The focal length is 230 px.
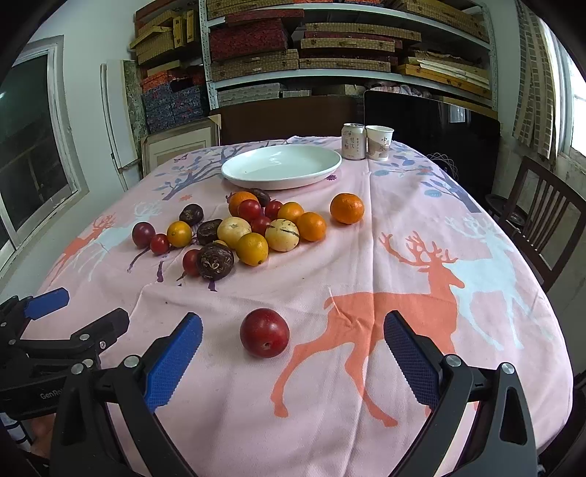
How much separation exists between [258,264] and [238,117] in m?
1.26

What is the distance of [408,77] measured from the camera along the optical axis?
90.3 centimetres

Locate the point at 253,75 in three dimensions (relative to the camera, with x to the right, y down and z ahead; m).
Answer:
(-0.236, -1.013, 1.008)

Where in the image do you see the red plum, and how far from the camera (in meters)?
(264, 332), 0.154 meters

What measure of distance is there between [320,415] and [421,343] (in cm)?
9.6

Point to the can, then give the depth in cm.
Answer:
(353, 141), 49.2 cm

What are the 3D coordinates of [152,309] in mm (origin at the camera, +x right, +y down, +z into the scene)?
(-155, 64, 207)

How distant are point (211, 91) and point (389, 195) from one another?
52.34 inches

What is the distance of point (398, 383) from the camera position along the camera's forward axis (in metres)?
0.14

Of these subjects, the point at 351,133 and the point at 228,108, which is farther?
the point at 228,108

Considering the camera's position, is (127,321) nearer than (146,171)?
Yes

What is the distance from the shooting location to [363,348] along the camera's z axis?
0.540 ft

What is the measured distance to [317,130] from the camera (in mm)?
1165

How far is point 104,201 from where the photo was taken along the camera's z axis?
1.04 metres

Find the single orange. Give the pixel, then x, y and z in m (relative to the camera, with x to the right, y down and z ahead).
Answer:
(347, 208), at (0.069, -0.054, 0.285)

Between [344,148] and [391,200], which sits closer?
[391,200]

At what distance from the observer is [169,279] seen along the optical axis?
9.72 inches

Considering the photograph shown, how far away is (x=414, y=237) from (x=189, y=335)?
278mm

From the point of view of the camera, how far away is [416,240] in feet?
0.86

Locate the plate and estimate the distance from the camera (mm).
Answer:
(282, 167), 488 mm

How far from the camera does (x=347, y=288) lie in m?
0.22
